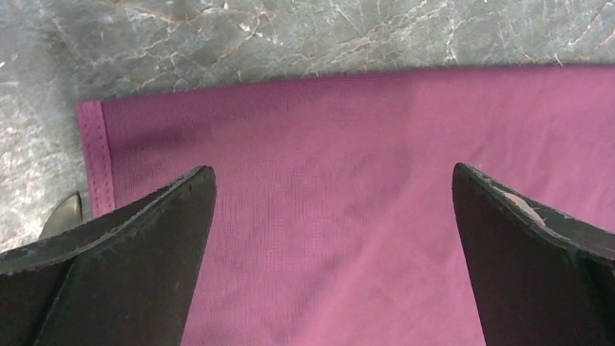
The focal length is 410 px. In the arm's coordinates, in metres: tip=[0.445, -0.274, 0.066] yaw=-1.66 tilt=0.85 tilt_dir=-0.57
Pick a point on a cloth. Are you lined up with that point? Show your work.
Cloth: pixel (335, 272)
Spot straight below the gripper: (283, 149)
Gap right in the picture ≈ 0.029 m
Gap up in the picture ≈ -0.072 m
Picture right, in the arm's axes = (cos(yaw), sin(yaw)) = (cos(-1.66), sin(-1.66)) = (-0.089, -0.996)
Picture up, in the arm's axes = (-sin(yaw), cos(yaw)) = (0.996, -0.089)
Move = gap right × picture right + gap up × picture up = 0.029 × (-0.089, -0.996) + (-0.072) × (0.996, -0.089) = (-0.074, -0.022) m
Target = tip + move = (0.445, -0.274) + (-0.074, -0.022) = (0.371, -0.296) m
Length of the move = √((-0.074)² + (-0.022)²) = 0.077 m
Lined up (within 0.02 m)? 0.077 ≥ 0.02, so no
